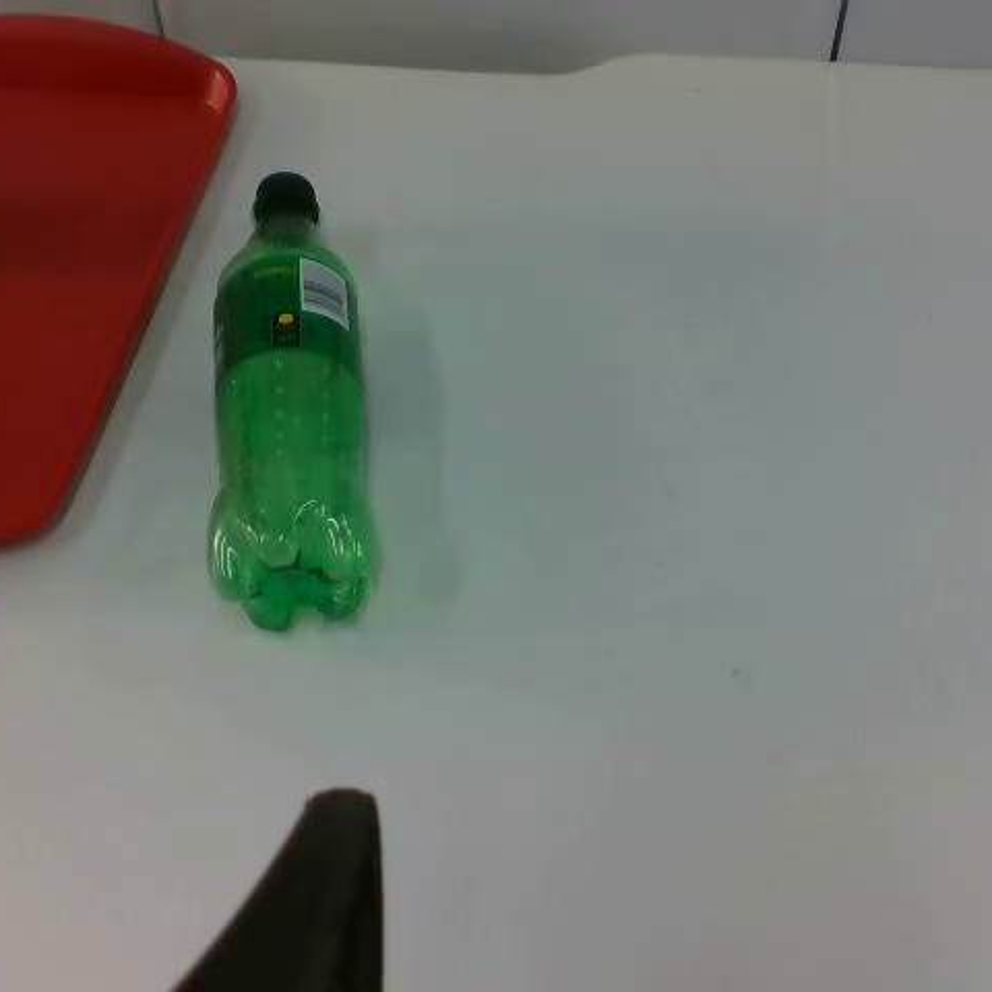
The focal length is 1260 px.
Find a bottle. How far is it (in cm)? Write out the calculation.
Position in the image: (292, 542)
Opposite edges: (218, 401), (364, 401)
Span in pixels = 364 - 218 = 146 px
Physical span: about 5.7 cm
Distance from the camera = focal length * physical span / span in pixels = 1260 * 5.7 / 146 = 49.2 cm
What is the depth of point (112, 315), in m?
0.596
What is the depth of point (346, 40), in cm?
75.5
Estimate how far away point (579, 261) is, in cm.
61.1
